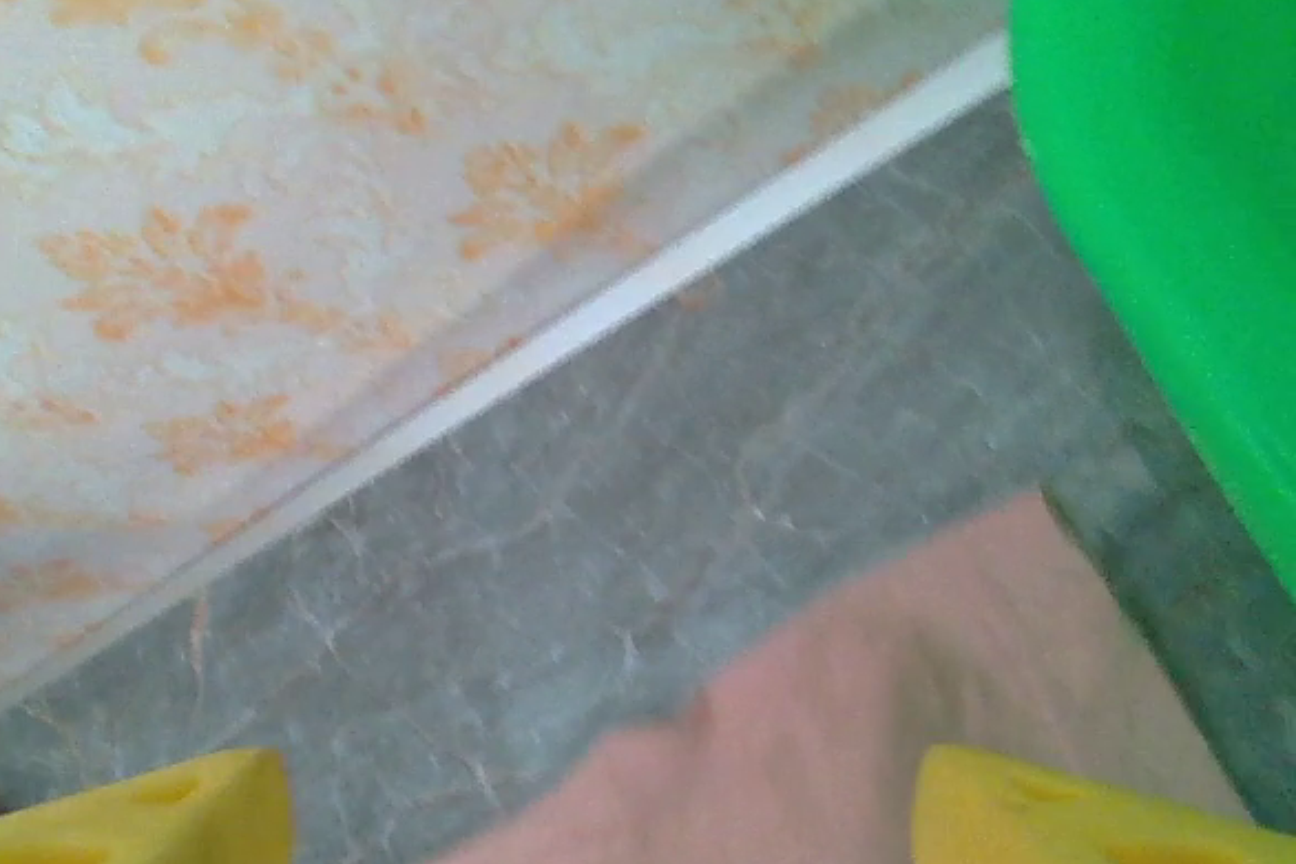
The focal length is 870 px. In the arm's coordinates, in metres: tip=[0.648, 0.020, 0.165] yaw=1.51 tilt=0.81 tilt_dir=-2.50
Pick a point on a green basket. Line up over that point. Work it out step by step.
Green basket: at (1164, 162)
Where the gripper would land: (917, 674)
Offset right in the picture ≈ 0.057 m
Offset up in the picture ≈ 0.070 m
Picture right, in the arm's axes = (cos(yaw), sin(yaw)) = (cos(1.51), sin(1.51)) = (0.061, 0.998)
Picture up, in the arm's axes = (-sin(yaw), cos(yaw)) = (-0.998, 0.061)
Move = offset right * picture right + offset up * picture up = 0.057 * (0.061, 0.998) + 0.070 * (-0.998, 0.061) = (-0.066, 0.061) m
Goal = tip + move = (0.648, 0.020) + (-0.066, 0.061) = (0.582, 0.081) m
Length of the move = sqrt((-0.066)^2 + 0.061^2) = 0.090 m
Already lined up (within 0.02 m)? 0.090 >= 0.02, so no
